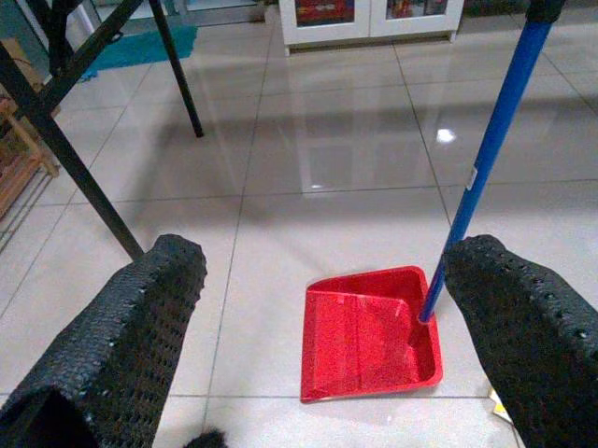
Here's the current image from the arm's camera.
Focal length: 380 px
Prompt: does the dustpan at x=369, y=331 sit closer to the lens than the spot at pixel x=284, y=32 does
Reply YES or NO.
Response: YES

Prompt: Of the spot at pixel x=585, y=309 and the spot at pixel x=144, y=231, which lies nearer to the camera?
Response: the spot at pixel x=585, y=309

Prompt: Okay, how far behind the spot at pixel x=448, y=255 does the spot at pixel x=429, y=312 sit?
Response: 22.4 inches

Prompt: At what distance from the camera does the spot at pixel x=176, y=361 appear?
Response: 3.3 inches

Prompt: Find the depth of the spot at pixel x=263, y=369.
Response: 31.2 inches

